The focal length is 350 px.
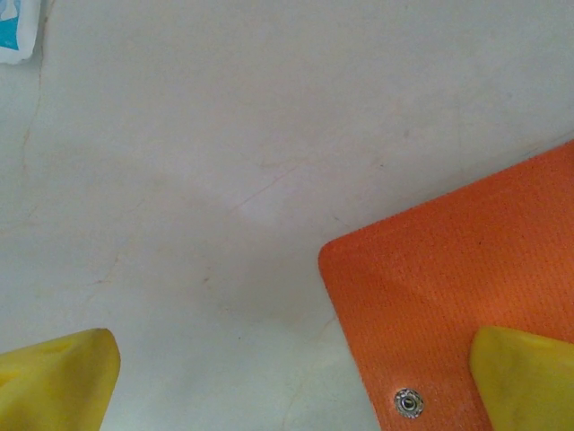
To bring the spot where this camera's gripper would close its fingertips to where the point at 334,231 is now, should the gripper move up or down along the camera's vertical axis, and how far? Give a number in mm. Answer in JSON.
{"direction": "up", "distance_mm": 30}

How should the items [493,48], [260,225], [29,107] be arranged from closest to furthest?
[493,48] < [260,225] < [29,107]

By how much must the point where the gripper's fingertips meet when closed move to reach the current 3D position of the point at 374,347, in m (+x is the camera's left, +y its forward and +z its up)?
(-0.025, 0.012, -0.005)

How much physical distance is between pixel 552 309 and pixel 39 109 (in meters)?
0.20

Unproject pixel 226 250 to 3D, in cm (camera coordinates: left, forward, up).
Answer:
(2.1, 12.3, -1.3)

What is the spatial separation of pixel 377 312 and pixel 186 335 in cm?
7.2

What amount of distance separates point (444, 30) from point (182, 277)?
0.379 ft

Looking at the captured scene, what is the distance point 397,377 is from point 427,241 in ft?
0.14

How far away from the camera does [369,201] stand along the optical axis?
105mm

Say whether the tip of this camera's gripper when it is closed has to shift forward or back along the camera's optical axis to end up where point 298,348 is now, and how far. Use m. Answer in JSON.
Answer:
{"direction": "forward", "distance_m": 0.022}

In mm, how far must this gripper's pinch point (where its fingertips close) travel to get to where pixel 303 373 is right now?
28

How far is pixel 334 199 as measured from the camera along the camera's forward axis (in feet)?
0.36

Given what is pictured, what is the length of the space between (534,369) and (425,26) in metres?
0.09

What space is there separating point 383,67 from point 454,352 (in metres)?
0.08

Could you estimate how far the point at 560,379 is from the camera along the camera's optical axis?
64 millimetres

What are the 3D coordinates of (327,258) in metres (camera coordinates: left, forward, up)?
(-0.013, 0.110, -0.013)

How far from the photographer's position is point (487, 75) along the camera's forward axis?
92 millimetres

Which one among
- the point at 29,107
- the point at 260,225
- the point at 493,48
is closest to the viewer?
the point at 493,48

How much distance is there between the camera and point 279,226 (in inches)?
4.55

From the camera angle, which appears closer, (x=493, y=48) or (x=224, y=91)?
(x=493, y=48)

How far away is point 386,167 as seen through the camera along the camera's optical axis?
0.10 metres

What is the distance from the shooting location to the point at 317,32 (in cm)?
10.7

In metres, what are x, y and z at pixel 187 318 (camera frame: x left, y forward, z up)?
(0.037, 0.131, -0.038)

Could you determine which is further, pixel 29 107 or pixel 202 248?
pixel 29 107

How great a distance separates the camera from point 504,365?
0.08m

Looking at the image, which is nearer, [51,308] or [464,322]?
[464,322]

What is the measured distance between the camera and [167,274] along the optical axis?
133 millimetres
